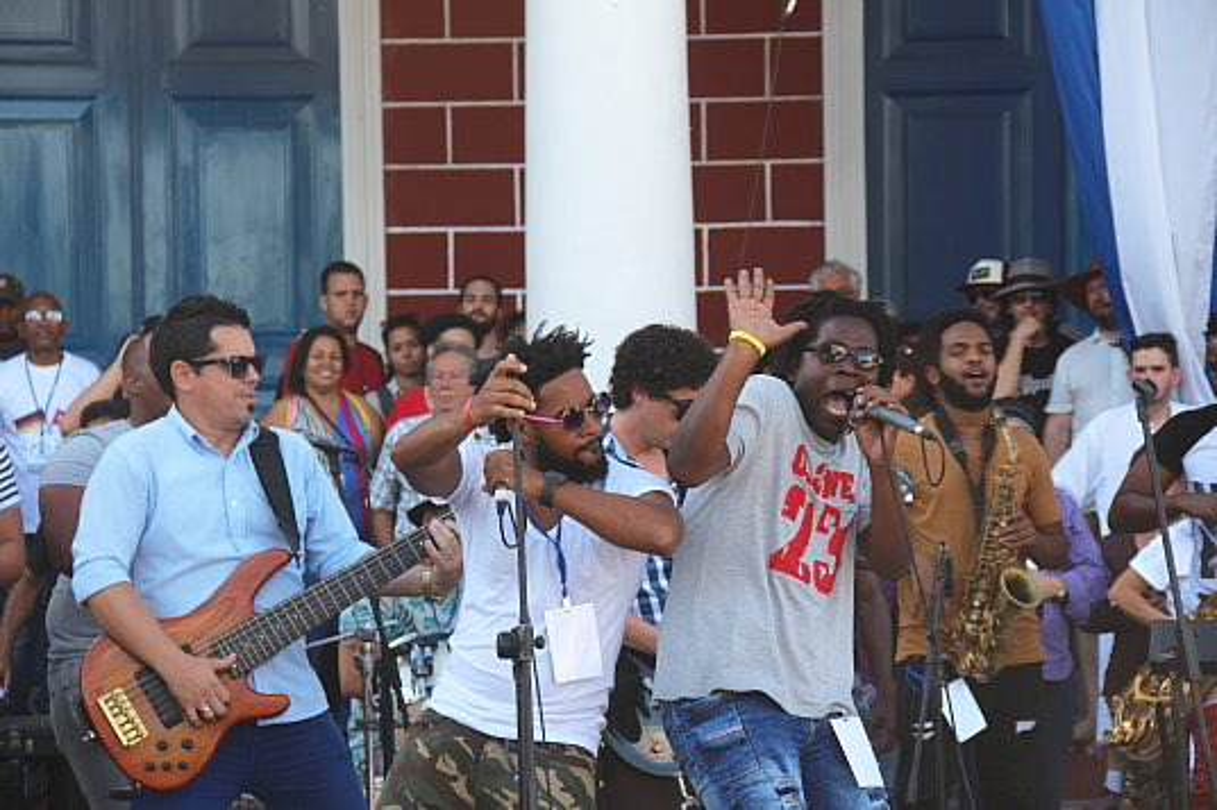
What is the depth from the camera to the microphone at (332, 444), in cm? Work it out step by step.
Edges: (298, 432), (358, 453)
Actual size across the view ~ 22.9 cm
Size in pixels = sqrt((358 - 298)**2 + (453 - 432)**2) = 64 px
Focal length ~ 3330 px
Depth = focal length * actual size / size in pixels = 3330 * 22.9 / 64 = 1191.5 cm
